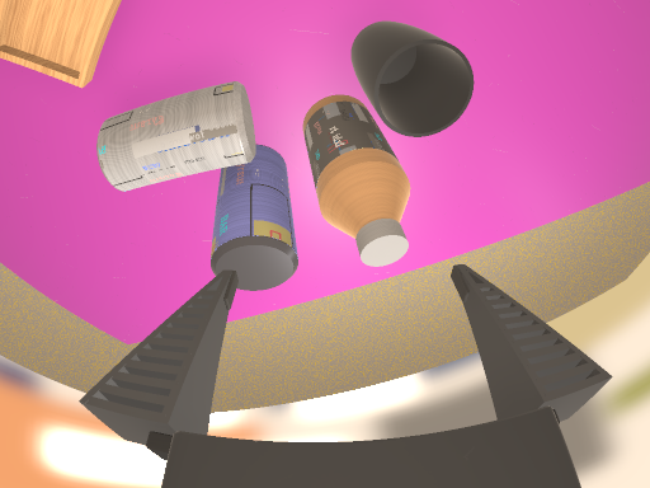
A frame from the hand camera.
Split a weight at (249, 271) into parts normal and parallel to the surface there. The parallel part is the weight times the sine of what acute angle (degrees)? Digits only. 0
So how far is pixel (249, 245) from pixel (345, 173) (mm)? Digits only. 78
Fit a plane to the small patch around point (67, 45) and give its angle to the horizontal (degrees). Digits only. 0
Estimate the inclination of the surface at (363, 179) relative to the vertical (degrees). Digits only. 33
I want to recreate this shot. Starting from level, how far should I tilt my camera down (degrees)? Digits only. 38
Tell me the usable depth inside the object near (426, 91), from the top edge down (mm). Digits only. 81
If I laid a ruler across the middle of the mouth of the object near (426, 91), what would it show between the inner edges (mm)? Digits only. 65
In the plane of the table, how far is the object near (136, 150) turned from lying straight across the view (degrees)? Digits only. 3
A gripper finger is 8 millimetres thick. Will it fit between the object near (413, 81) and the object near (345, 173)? yes
